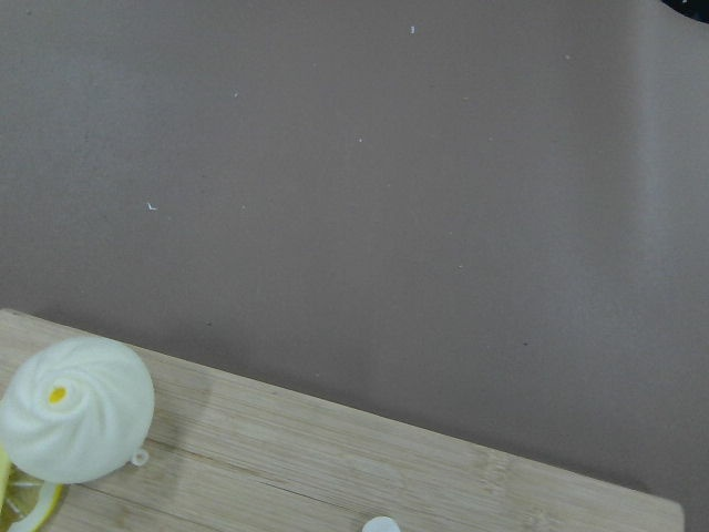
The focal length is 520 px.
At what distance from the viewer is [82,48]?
1.146ft

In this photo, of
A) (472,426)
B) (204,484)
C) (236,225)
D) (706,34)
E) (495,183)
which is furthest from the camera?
(706,34)

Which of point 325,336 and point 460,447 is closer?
point 460,447

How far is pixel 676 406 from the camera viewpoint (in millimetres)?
264

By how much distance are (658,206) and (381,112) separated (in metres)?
0.182

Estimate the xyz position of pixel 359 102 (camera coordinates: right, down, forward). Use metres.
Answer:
(0.003, -0.110, 0.339)

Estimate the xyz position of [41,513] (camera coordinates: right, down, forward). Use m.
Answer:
(-0.130, 0.101, 0.212)

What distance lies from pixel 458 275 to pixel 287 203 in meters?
0.108

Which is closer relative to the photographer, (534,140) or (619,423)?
(619,423)

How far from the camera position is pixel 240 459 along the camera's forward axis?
0.752 feet

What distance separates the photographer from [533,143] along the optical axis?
0.331 meters

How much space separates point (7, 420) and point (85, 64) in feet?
0.811

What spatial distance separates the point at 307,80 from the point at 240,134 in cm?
6.2

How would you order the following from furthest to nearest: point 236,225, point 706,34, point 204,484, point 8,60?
point 706,34, point 8,60, point 236,225, point 204,484

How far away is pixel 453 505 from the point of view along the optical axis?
0.740ft

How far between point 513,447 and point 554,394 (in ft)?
0.118

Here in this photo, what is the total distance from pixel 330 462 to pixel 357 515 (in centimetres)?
2.5

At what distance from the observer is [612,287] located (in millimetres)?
291

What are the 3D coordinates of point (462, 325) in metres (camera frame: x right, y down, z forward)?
(0.058, 0.030, 0.277)

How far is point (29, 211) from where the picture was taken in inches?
11.61

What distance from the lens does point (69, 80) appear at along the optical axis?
0.337 meters

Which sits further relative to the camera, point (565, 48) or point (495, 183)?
point (565, 48)

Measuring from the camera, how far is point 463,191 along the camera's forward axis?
0.314m
